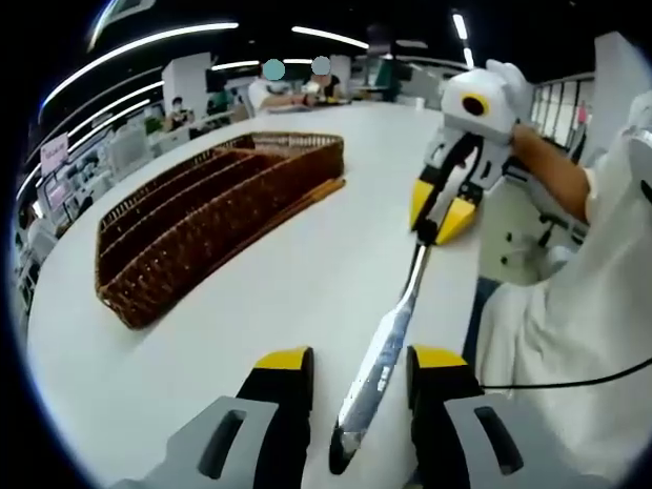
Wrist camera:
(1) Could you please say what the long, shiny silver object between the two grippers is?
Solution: It is a metal table knife.
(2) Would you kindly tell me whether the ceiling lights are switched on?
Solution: Yes, they are on.
(3) In terms of depth, which comes first from the camera: the white table located at [255, 311] or point [504, 369]?
Solution: the white table located at [255, 311]
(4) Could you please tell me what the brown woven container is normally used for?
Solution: Holding and organizing small items
(5) Estimate the distance from the camera to point [322, 109]. Use centimeters.
Solution: 104.4 cm
(6) Estimate, in the real 3D scene, the distance from point [504, 369] to the brown wicker tray located at [201, 215]. Use centimeters.
Solution: 38.9 cm
